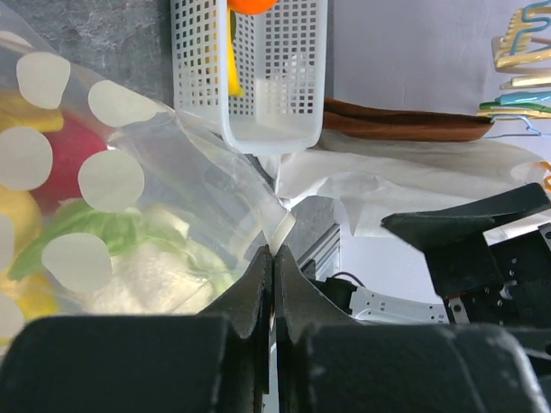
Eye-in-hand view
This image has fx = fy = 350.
The distance of the slotted basket at (254, 70) from the spot at (348, 231) is about 25 inches.
Comparing the slotted basket at (254, 70) and the spot at (348, 231), the more distant object is the spot at (348, 231).
From the lens, the spot at (167, 122) is about 8 inches away.
The distance between the lens and the spot at (304, 207) is 32 inches.
The distance from the camera to the spot at (344, 252) is 42 inches.
